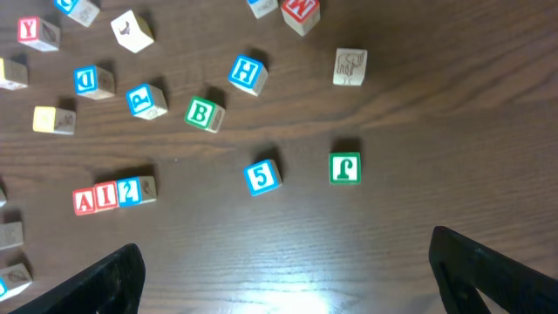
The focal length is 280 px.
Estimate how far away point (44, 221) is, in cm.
37.2
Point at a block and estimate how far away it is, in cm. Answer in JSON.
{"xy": [131, 29], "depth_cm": 32.5}
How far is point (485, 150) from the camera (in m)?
0.283
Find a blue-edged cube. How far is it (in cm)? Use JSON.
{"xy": [248, 72], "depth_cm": 29.9}
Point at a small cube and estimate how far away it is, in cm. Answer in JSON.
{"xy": [351, 58], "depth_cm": 28.1}
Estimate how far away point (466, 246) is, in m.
0.077
